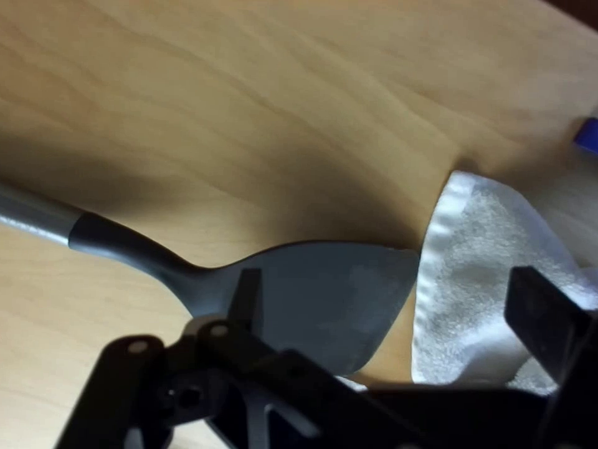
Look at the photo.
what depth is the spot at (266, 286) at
22.5 centimetres.
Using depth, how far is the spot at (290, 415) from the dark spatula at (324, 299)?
16.3 centimetres.
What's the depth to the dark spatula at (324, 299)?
24.6 centimetres.
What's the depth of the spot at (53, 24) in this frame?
20.9 centimetres.
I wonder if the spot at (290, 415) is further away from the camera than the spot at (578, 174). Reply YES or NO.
NO.
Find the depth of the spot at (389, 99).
22.6 centimetres.
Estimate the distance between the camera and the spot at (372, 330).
27.1 centimetres.
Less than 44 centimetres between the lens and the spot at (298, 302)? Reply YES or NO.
YES.
